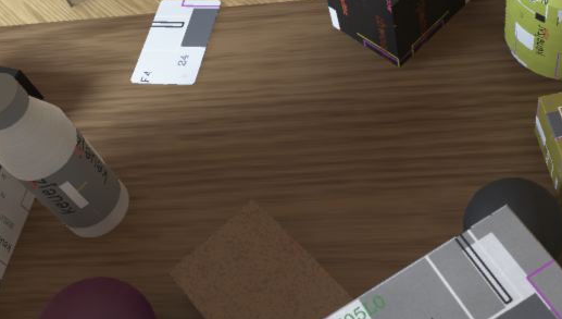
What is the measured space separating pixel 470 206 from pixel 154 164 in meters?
0.229

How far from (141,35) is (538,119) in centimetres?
32.0

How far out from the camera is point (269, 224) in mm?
438

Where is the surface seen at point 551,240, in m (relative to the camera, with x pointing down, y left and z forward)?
(0.043, -0.144, 0.383)

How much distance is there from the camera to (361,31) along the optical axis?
51.9 centimetres

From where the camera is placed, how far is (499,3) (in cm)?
52.6

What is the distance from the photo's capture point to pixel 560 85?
480 mm

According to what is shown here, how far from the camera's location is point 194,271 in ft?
1.423

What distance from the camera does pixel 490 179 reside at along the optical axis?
45.7 centimetres

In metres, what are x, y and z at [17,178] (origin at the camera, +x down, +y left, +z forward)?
(0.011, 0.157, 0.435)

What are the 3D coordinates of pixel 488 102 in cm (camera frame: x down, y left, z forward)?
(-3.8, -14.1, 48.6)

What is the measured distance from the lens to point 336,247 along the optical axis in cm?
45.7

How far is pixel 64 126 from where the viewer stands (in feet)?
1.409

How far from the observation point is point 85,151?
1.480 feet
